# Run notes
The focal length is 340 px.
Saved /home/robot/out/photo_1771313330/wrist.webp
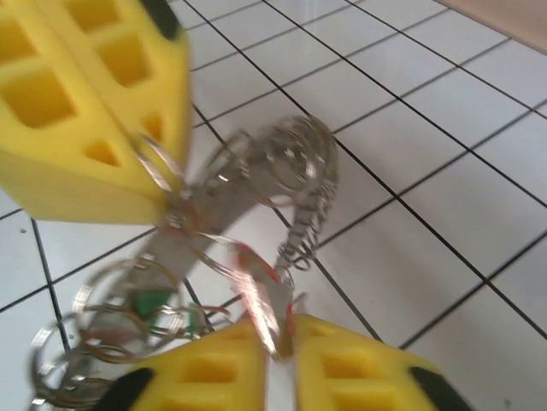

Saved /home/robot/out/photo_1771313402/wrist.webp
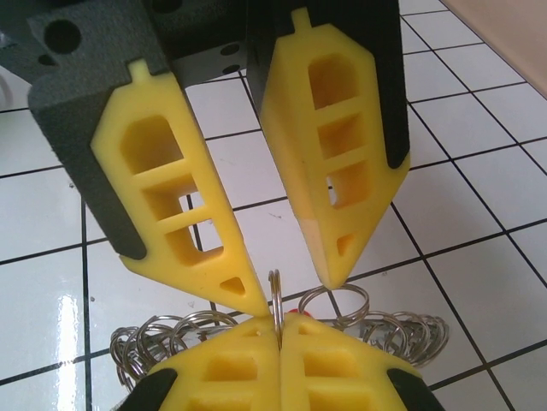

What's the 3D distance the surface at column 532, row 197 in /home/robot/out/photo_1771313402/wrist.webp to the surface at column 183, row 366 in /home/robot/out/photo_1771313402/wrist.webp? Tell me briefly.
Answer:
It comes to 43.1 cm.
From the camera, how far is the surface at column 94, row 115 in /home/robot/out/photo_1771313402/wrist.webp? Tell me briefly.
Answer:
I'd estimate 6.5 cm.
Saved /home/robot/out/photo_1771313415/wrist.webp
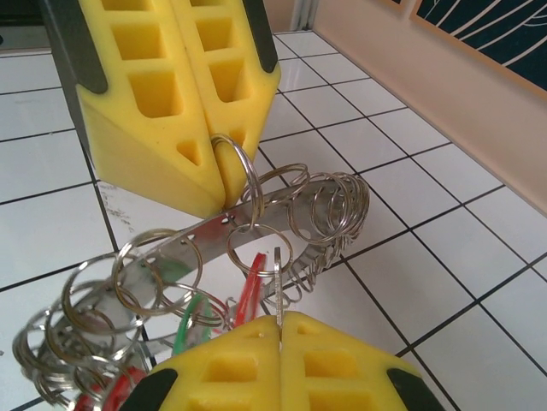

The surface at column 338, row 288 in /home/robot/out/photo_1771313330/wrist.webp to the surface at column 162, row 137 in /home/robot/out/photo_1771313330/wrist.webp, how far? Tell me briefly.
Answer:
It comes to 22.4 cm.
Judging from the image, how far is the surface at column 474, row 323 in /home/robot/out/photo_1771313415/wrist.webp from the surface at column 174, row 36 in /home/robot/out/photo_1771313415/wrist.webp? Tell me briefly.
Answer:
Close to 36.2 cm.
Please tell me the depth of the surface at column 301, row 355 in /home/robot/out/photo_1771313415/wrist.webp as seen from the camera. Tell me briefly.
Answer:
Estimated at 6.8 cm.
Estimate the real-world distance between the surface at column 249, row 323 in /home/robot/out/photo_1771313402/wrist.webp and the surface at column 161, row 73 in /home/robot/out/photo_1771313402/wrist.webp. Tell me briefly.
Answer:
I get 6.0 cm.
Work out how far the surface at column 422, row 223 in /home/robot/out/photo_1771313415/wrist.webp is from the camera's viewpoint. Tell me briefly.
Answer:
The depth is 40.2 cm.
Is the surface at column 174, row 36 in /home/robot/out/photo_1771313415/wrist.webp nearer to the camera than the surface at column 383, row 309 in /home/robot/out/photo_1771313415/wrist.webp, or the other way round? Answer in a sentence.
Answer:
The surface at column 174, row 36 in /home/robot/out/photo_1771313415/wrist.webp is nearer the lens.
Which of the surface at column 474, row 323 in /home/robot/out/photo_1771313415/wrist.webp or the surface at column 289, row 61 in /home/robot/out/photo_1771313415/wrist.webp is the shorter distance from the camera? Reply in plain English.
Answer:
The surface at column 474, row 323 in /home/robot/out/photo_1771313415/wrist.webp, by the look of it.
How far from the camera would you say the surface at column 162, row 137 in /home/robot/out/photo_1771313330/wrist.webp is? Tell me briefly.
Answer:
The depth is 7.4 cm.
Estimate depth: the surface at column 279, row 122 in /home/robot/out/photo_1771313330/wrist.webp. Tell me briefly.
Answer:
37.8 cm, roughly.
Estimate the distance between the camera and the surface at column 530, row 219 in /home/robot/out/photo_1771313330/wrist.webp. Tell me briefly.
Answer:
About 29.2 cm from the camera.
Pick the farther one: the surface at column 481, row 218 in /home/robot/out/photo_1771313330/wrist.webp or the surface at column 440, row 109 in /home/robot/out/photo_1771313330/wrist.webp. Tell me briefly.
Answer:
The surface at column 440, row 109 in /home/robot/out/photo_1771313330/wrist.webp sits farther back.
